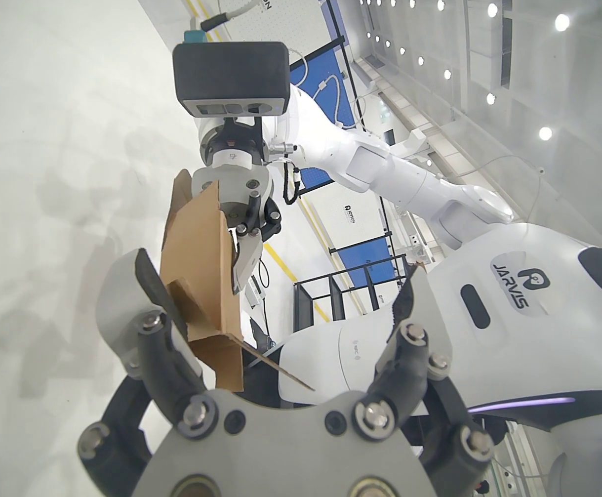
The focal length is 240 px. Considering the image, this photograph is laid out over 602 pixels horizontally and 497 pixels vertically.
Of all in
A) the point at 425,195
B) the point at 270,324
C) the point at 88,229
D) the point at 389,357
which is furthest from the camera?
the point at 270,324

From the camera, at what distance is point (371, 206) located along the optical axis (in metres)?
3.689

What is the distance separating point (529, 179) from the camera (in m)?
3.843

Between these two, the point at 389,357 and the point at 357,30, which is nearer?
the point at 389,357

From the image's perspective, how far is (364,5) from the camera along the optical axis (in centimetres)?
520.3

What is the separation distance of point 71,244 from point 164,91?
369 mm

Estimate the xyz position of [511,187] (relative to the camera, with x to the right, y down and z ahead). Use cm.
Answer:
(372.5, -107.3, 420.2)

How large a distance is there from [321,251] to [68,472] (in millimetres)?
3652

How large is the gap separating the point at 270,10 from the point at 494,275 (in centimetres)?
295.7

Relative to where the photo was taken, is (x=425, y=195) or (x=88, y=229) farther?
(x=425, y=195)

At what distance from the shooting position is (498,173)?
436.5 centimetres

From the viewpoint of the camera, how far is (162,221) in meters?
0.353

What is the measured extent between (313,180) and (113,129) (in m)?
3.166

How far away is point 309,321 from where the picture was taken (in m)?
2.300

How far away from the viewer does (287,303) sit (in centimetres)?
215.8

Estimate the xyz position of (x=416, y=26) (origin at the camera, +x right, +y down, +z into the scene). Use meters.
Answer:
(2.360, -4.504, 4.715)

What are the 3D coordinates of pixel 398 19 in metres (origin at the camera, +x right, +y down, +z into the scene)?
(2.143, -4.990, 5.046)

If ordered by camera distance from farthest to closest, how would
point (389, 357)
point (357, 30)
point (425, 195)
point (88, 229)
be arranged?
point (357, 30), point (425, 195), point (88, 229), point (389, 357)

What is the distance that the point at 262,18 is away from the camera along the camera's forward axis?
85.99 inches

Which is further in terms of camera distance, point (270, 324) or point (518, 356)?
point (270, 324)

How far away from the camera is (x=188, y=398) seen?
0.060 m

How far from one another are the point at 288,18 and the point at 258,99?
2.923 meters

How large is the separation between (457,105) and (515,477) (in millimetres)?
6773
